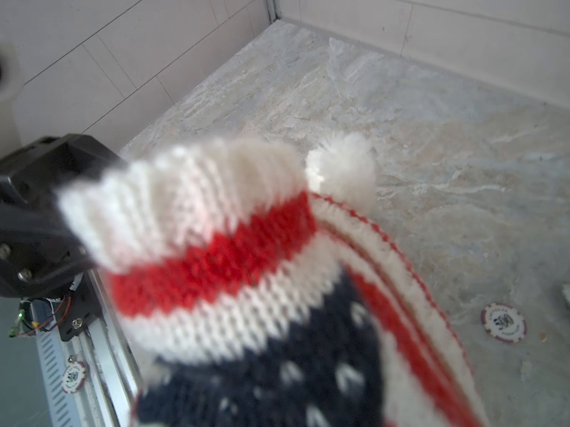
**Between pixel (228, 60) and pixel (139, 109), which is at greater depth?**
Pixel (228, 60), I'd say.

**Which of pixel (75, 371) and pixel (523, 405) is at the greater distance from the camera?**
Probably pixel (75, 371).

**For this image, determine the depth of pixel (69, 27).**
Estimated at 47.8 cm.

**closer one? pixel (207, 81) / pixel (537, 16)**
That would be pixel (537, 16).

